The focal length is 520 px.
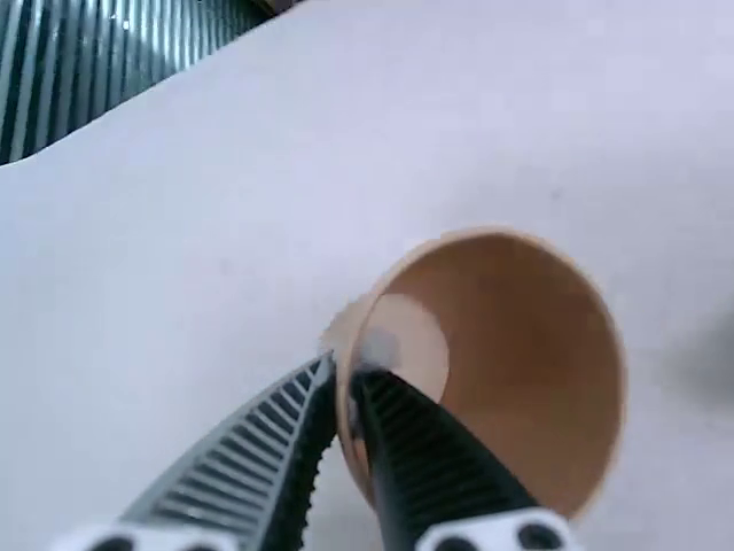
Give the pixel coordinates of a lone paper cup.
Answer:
[516,346]

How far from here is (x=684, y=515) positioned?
7.10 inches

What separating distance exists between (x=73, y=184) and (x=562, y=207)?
35.1cm

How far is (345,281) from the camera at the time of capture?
0.865ft

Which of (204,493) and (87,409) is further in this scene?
(87,409)

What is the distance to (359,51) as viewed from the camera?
305 millimetres

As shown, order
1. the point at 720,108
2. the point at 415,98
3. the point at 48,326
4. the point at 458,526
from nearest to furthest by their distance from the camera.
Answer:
the point at 458,526 → the point at 720,108 → the point at 415,98 → the point at 48,326

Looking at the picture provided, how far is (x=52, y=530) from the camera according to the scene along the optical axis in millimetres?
296

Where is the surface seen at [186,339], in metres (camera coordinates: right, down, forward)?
(-0.104, 0.036, 0.298)

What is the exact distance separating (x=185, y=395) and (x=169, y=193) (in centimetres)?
13.6

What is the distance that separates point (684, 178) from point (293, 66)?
23.0cm

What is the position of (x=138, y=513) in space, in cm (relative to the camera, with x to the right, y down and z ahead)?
(-3.6, 3.7, 8.1)

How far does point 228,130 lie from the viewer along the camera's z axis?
0.336m

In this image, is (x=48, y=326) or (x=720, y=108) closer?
(x=720, y=108)

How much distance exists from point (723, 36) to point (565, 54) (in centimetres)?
6.4

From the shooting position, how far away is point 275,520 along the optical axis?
0.083 meters

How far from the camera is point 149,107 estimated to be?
38.0 centimetres

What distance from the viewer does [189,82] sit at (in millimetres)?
368
